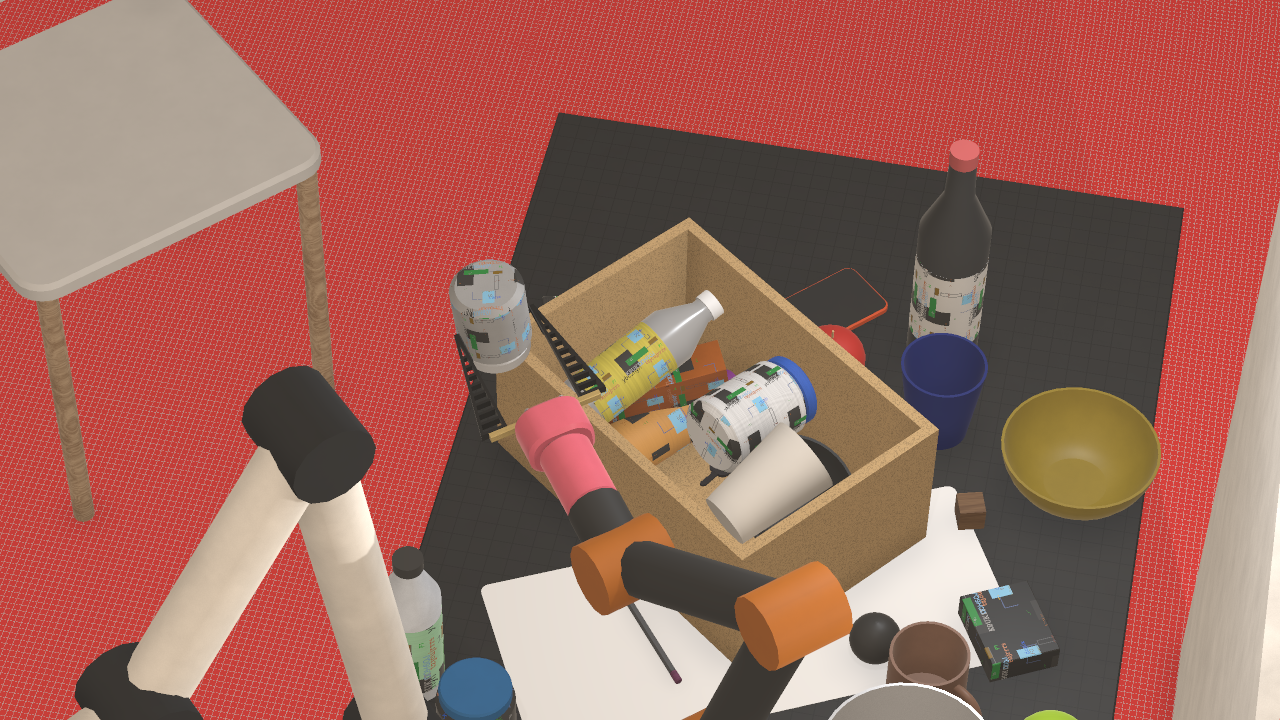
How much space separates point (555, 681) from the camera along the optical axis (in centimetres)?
336.5

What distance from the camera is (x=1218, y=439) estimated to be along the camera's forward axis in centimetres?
465.3

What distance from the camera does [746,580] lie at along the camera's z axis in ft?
9.54

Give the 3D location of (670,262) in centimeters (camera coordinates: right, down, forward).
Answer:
(3.2, -10.2, 356.3)

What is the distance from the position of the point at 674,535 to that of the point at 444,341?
1457 mm

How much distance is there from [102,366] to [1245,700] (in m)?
2.15

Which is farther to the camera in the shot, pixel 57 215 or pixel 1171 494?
pixel 1171 494

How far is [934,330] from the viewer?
359.6 centimetres

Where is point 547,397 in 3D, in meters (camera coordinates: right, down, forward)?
(-0.093, 0.038, 3.421)

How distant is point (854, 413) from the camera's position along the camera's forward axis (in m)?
3.46

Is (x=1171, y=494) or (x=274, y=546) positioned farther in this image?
(x=1171, y=494)

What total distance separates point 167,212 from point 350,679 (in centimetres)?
140.7

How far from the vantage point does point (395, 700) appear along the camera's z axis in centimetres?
300.0

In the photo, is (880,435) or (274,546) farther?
(880,435)

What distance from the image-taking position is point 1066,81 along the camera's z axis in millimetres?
5125

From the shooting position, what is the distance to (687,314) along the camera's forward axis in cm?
345.5

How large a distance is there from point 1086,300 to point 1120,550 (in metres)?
0.35
